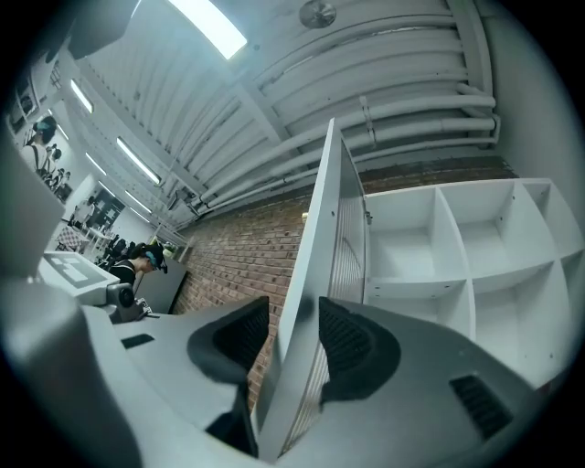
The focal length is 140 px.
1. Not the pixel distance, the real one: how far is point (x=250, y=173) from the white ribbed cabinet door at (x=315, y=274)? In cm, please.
155 centimetres
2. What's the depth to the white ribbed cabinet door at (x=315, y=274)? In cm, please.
11 centimetres
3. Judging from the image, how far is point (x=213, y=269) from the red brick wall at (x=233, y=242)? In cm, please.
35 centimetres
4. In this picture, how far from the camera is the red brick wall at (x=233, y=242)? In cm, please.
136 centimetres
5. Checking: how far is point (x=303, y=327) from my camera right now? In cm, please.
10 centimetres
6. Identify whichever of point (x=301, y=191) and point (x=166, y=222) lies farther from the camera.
point (x=166, y=222)
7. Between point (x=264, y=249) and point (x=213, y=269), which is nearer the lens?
point (x=264, y=249)
